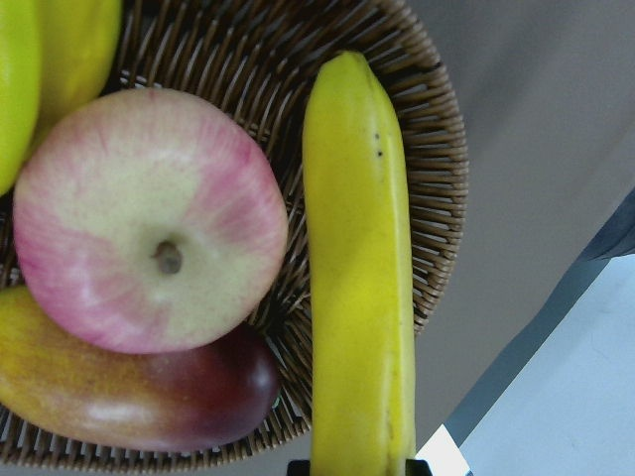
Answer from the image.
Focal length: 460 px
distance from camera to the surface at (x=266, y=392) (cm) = 18.4
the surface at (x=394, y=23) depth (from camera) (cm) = 15.6
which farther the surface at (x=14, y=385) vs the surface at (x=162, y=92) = surface at (x=14, y=385)
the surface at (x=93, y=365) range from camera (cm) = 15.9
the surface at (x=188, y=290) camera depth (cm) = 14.0
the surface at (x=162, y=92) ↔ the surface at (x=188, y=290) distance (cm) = 5.9
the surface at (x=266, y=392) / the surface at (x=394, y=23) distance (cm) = 14.6
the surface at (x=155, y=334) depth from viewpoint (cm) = 14.1
